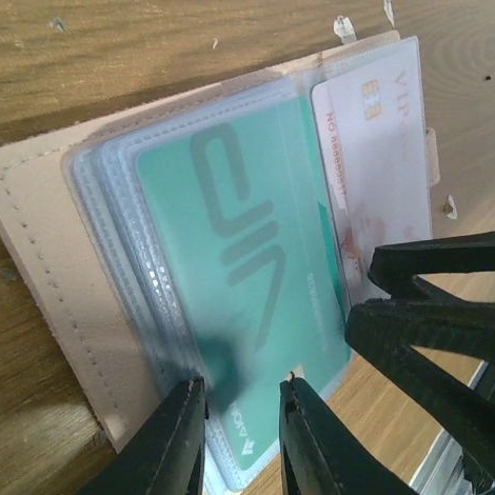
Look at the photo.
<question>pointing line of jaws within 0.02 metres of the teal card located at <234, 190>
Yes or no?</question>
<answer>no</answer>
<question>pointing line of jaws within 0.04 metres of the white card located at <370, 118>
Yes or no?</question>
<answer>no</answer>
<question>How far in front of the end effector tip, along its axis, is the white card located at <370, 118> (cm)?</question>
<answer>7.0</answer>
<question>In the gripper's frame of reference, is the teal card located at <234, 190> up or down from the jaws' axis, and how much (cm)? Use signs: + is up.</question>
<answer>4.5</answer>
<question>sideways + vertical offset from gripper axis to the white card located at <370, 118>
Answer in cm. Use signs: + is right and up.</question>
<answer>4.2, 5.5</answer>
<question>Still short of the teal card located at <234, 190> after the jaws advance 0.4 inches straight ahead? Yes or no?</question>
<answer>yes</answer>
